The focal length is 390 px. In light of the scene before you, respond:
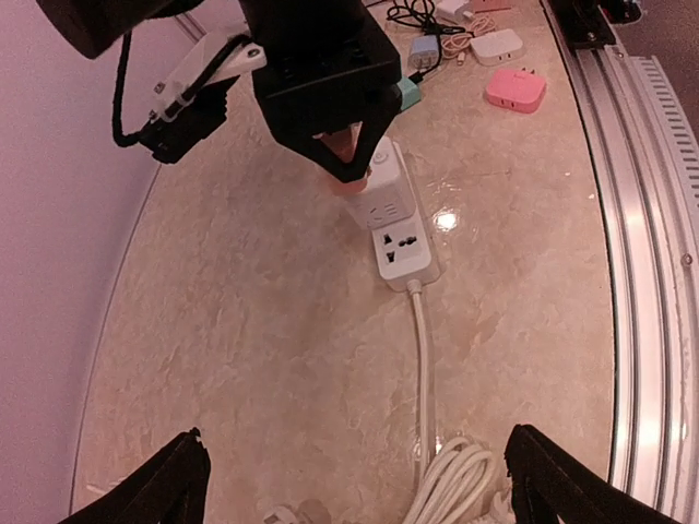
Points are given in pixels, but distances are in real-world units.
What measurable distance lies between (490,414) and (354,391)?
0.408 feet

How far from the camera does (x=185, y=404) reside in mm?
418

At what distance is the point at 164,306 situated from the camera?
1.659ft

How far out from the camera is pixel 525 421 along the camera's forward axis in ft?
0.873

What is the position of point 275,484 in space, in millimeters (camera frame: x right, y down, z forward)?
(-73, 217, 331)

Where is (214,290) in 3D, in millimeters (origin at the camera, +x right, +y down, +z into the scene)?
(-173, 36, 471)

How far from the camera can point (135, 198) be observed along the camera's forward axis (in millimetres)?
664

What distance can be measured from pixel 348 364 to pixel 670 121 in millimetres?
428

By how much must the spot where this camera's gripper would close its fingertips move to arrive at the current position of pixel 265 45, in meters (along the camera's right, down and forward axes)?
(-0.039, -0.148, 0.057)

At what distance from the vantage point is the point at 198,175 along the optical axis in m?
0.603

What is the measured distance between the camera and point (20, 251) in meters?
0.452

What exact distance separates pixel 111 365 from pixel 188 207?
0.281 m

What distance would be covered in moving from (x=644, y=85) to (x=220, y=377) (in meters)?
0.603

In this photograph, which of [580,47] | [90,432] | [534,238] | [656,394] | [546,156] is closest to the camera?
[656,394]

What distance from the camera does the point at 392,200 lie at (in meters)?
0.324

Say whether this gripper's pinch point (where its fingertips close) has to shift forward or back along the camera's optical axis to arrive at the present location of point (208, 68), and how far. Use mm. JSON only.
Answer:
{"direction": "forward", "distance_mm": 60}

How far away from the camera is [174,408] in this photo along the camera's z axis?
0.423 meters

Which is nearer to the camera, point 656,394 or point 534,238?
point 656,394

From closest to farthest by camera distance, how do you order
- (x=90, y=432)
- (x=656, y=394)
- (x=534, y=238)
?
(x=656, y=394) → (x=534, y=238) → (x=90, y=432)

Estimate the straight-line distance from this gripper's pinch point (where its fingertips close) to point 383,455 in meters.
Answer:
0.240

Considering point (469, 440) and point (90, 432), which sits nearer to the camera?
point (469, 440)

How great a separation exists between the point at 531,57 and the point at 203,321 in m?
0.539

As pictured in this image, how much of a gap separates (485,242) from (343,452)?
232 millimetres

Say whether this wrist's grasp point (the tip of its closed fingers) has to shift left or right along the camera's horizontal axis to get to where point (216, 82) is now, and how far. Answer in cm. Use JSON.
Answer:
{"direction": "left", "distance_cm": 7.1}

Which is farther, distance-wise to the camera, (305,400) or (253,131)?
(253,131)

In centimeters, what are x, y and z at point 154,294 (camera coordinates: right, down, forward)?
(-29.3, 4.7, 52.5)

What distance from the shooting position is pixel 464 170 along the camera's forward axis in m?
0.385
